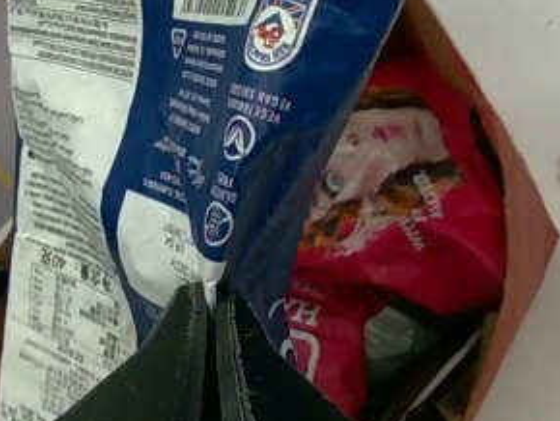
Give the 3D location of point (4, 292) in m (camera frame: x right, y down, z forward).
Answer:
(-0.115, 0.034, 0.310)

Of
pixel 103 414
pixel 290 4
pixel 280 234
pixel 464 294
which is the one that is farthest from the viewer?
pixel 464 294

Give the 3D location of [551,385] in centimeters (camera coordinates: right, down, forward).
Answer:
(16.1, 10.4, 46.5)

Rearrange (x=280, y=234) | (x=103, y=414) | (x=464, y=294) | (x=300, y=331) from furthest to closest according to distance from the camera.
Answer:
(x=300, y=331), (x=464, y=294), (x=280, y=234), (x=103, y=414)

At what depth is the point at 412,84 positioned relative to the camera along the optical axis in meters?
0.369

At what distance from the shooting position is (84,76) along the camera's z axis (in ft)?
0.585

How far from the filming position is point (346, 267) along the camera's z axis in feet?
1.020

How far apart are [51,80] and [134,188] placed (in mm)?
44

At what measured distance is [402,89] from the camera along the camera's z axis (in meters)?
0.367

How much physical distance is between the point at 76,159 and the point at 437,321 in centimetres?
20.2

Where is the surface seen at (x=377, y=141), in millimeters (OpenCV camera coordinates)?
(43, -30, 343)

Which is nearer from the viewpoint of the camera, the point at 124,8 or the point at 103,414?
the point at 103,414

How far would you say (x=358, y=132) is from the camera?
1.150ft

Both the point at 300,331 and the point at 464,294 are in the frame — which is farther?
the point at 300,331

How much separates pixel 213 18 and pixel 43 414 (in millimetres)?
129

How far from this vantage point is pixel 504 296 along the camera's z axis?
0.951 ft

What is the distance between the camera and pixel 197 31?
147 millimetres

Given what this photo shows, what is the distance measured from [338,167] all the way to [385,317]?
0.070 m

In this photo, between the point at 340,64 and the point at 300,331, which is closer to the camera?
the point at 340,64

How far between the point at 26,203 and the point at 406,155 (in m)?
0.179

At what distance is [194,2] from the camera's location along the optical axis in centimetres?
14.8

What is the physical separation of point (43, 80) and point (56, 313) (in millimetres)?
64

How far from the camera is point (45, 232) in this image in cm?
20.4
